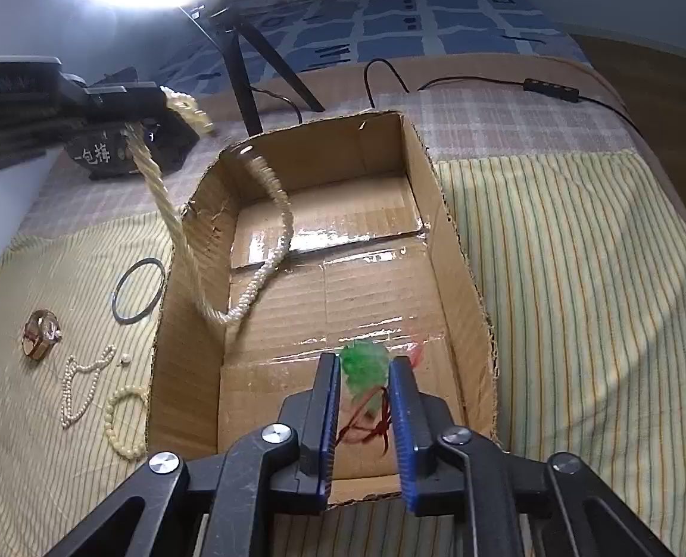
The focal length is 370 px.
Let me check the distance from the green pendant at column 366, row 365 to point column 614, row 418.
0.17 m
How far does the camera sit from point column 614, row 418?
0.17 m
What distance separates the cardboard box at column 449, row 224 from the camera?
0.20 m
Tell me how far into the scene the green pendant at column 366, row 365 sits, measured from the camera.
0.12 m
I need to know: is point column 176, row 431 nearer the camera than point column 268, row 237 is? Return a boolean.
true
